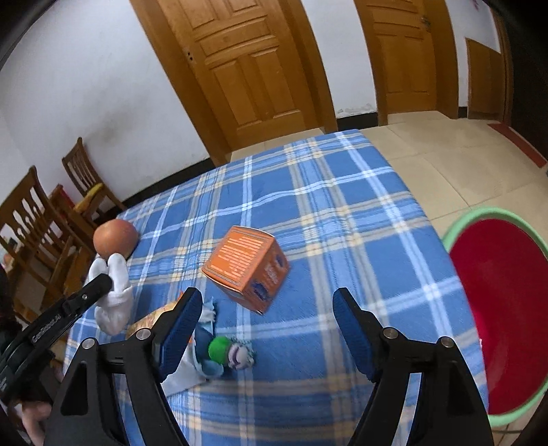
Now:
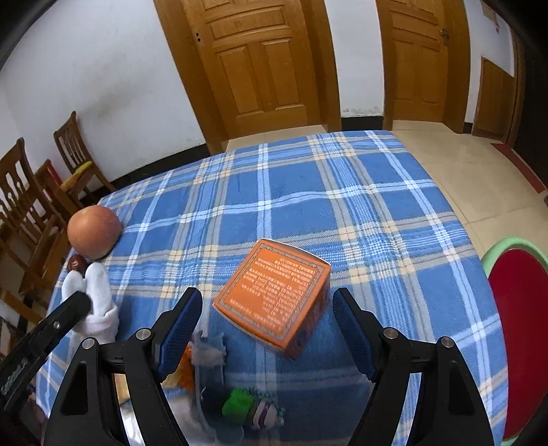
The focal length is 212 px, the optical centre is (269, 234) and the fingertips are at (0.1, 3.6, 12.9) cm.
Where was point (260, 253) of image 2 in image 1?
[231, 235]
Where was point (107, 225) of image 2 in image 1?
[126, 234]
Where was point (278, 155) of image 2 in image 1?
[259, 165]
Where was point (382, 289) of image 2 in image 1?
[333, 259]
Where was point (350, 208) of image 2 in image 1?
[311, 200]
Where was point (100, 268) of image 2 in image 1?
[119, 257]
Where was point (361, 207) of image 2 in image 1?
[320, 197]
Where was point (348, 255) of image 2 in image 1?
[306, 235]
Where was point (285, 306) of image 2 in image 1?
[243, 265]
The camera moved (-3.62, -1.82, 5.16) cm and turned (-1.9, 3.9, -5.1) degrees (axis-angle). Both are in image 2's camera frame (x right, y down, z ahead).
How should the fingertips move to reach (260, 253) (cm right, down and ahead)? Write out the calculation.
Match in image 1: (231, 235)
Lens distortion: small
Without the rotation = (231, 235) rotated by (1.9, -3.9, 5.1) degrees = (216, 224)
Shift in x = 216 - 260 = -44 px
Pixels from centre = 216 - 269 = -53 px
Depth = (focal length * move right - pixels from centre * move ahead) / shift = (212 * (-3.62) - (-53) * 5.16) / (-44) = (-767.44 - (-273.48)) / (-44) = -493.96 / (-44) = 11.2 cm
Right of the camera = (x - centre x) * depth / focal length = (260 - 269) * 11.2 / 212 = -0.5 cm
Down from the camera = (y - centre y) * depth / focal length = (253 - 234) * 11.2 / 212 = 1.0 cm
Offset = (right, down, depth) - fingertips = (-0.5, 1.0, 11.2) - (0.1, 3.6, 12.9) = (-0.6, -2.6, -1.7) cm
Would closing now pinch that exact spot? no
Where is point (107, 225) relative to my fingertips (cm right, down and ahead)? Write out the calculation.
Match in image 1: (126, 234)
Lens distortion: too large to triangulate
Depth by eye: about 19.9 cm
Right of the camera: about -19.5 cm
Down from the camera: about -1.1 cm
Offset = (right, down, depth) - fingertips = (-19.5, -1.1, 19.9) - (0.1, 3.6, 12.9) = (-19.6, -4.7, 7.0) cm
Would closing now pinch that exact spot? no
